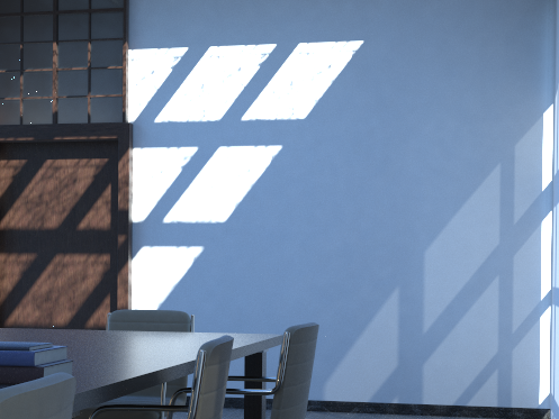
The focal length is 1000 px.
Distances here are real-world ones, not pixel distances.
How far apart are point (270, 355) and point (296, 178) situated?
4.95 ft

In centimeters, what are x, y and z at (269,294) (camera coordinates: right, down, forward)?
(-9, 72, 837)

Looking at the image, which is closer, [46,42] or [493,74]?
[493,74]

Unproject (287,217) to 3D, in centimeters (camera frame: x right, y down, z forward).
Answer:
(7, 7, 838)

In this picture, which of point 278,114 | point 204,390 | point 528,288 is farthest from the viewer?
point 278,114

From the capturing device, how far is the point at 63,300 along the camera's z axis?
881 centimetres

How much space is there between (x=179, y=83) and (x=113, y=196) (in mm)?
1138

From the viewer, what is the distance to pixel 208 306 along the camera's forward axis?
8.47m

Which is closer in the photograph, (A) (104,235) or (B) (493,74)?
(B) (493,74)

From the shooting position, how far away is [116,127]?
866cm

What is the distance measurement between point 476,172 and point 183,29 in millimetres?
2767

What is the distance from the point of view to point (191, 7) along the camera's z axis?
8675mm

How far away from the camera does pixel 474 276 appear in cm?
802

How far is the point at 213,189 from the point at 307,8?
1.70 metres

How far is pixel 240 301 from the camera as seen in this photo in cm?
842

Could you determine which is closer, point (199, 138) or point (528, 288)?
point (528, 288)

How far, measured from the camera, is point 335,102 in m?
8.35

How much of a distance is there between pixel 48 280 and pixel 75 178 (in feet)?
3.09

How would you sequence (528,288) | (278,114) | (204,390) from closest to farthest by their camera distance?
(204,390)
(528,288)
(278,114)

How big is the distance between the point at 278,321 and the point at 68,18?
10.6 feet

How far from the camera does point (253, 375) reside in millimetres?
5379

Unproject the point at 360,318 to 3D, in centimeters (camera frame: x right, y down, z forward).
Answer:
(67, 90, 820)

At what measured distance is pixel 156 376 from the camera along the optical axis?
3.40m
